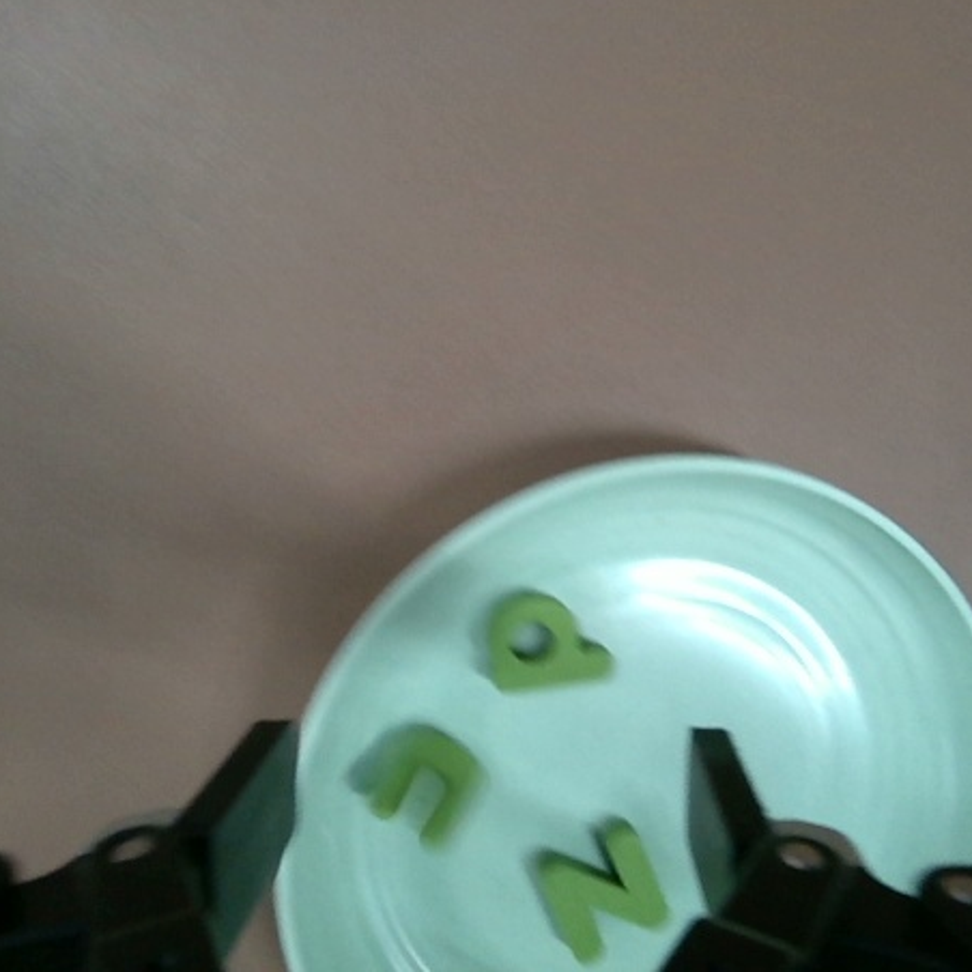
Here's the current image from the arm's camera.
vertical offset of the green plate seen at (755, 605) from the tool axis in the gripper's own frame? up 1.7 centimetres
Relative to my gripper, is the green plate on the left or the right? right
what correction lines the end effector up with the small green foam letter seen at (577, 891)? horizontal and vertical right 1.9 centimetres and down 6.0 centimetres
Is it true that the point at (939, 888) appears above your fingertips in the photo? no
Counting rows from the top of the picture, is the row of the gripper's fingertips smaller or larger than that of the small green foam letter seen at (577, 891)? smaller
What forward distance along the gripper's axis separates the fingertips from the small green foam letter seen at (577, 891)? around 5.8 centimetres
